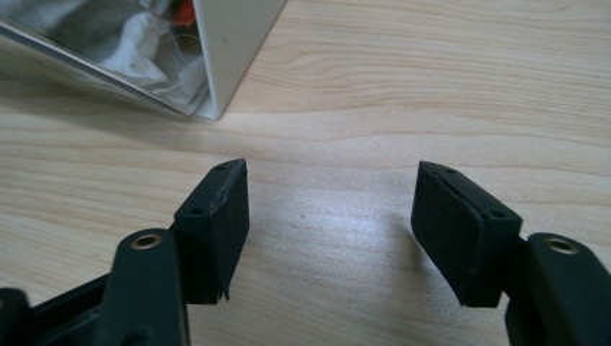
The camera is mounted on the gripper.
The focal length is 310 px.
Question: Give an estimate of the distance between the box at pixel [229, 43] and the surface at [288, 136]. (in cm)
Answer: about 4.6 centimeters

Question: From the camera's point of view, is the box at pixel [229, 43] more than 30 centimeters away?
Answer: no

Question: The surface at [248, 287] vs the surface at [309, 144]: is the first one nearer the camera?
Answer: yes

